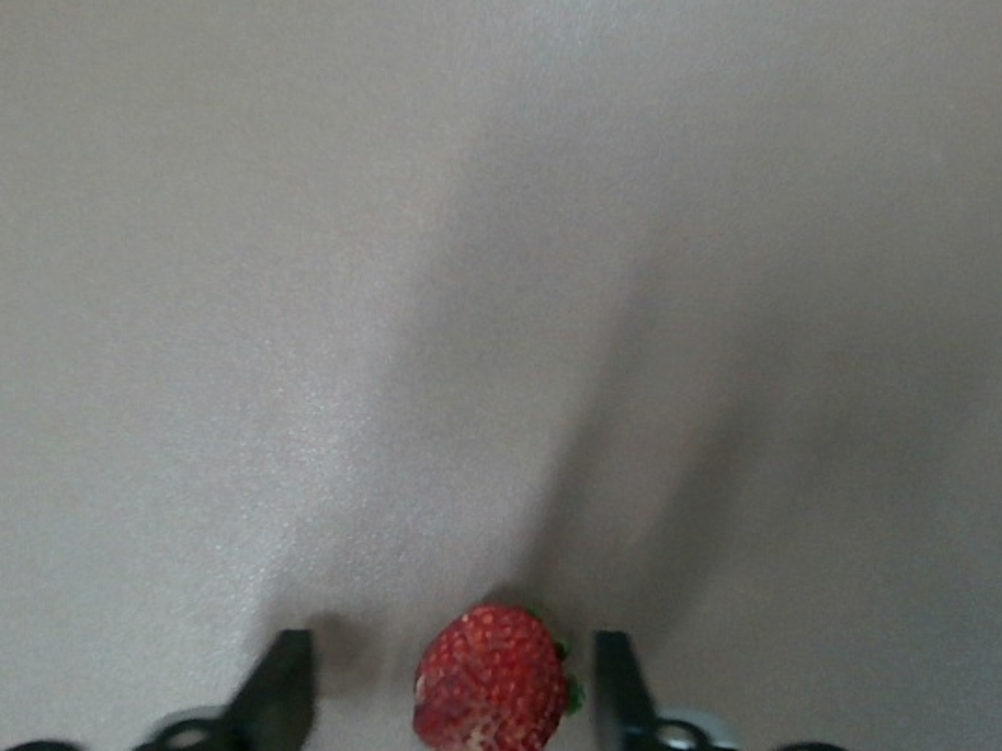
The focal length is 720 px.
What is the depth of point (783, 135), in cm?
16.9
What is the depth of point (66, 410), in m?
0.168
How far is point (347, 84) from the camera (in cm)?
17.1
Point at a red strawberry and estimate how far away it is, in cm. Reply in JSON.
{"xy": [494, 692], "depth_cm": 14.6}
